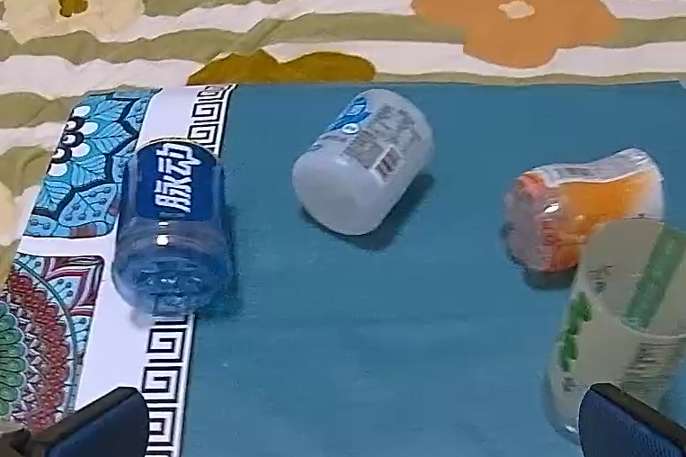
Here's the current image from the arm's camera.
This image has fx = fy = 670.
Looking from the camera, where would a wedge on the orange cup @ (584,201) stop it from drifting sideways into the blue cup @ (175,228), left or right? Left
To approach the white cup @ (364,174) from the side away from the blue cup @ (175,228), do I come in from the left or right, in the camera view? Right
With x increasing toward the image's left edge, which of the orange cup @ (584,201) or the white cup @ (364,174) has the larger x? The white cup
